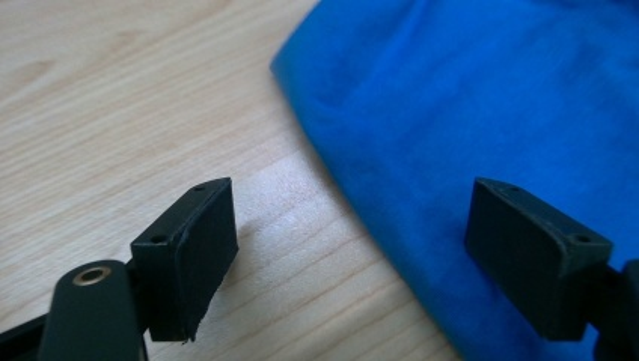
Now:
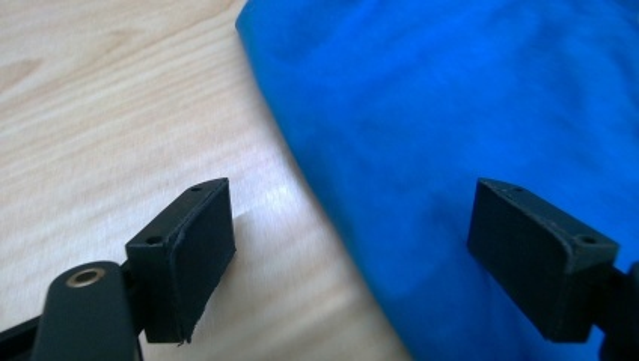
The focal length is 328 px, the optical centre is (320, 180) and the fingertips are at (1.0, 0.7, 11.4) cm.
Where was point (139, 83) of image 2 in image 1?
[143, 76]
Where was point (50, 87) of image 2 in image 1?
[63, 84]
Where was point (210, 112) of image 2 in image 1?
[209, 99]
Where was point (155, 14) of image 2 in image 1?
[157, 15]
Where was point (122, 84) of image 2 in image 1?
[128, 78]
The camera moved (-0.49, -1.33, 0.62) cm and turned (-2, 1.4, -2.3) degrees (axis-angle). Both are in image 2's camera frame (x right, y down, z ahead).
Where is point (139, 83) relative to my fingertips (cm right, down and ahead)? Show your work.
Same point in image 1: (143, 76)
Lens distortion: small
With the camera's turn undone = (143, 76) rotated by (2, -1.4, 2.3) degrees = (135, 54)
Shift in y = 54 - 83 = -29 px
Pixels from centre = 54 - 180 = -126 px
Depth = (focal length * move down - pixels from centre * move ahead) / shift = (328 * (-1.33) - (-126) * 0.62) / (-29) = (-436.24 - (-78.12)) / (-29) = -358.12 / (-29) = 12.3 cm
Right of the camera = (x - centre x) * depth / focal length = (139 - 320) * 12.3 / 328 = -6.8 cm
Down from the camera = (y - centre y) * depth / focal length = (83 - 180) * 12.3 / 328 = -3.6 cm
From the fingertips = (right, down, depth) - fingertips = (-6.8, -3.6, 12.3) - (1.0, 0.7, 11.4) = (-7.8, -4.3, 0.9) cm
Would closing now pinch that exact spot? no
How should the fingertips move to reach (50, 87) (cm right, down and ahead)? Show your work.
Same point in image 1: (63, 84)
Lens distortion: small
With the camera's turn undone = (63, 84) rotated by (2, -1.4, 2.3) degrees = (51, 59)
Shift in y = 59 - 87 = -28 px
Pixels from centre = 59 - 180 = -121 px
Depth = (focal length * move down - pixels from centre * move ahead) / shift = (328 * (-1.33) - (-121) * 0.62) / (-28) = (-436.24 - (-75.02)) / (-28) = -361.22 / (-28) = 12.9 cm
Right of the camera = (x - centre x) * depth / focal length = (50 - 320) * 12.9 / 328 = -10.6 cm
Down from the camera = (y - centre y) * depth / focal length = (87 - 180) * 12.9 / 328 = -3.7 cm
From the fingertips = (right, down, depth) - fingertips = (-10.6, -3.7, 12.9) - (1.0, 0.7, 11.4) = (-11.6, -4.4, 1.5) cm
Would closing now pinch that exact spot? no
